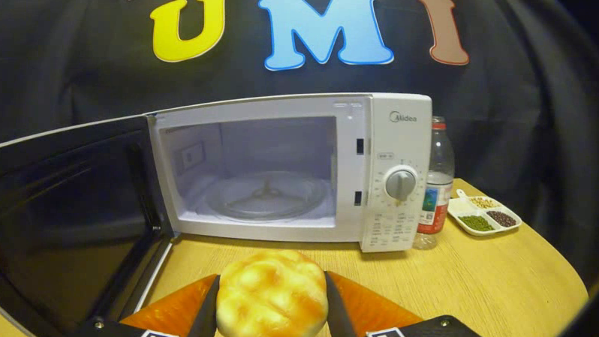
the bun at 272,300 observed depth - 10.1 cm
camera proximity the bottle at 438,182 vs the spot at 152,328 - the spot at 152,328
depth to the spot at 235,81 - 62.3 cm
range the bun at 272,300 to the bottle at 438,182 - 29.2 cm
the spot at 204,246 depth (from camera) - 34.5 cm
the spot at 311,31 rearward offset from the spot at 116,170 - 31.5 cm
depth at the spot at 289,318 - 9.4 cm
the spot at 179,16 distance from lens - 57.1 cm
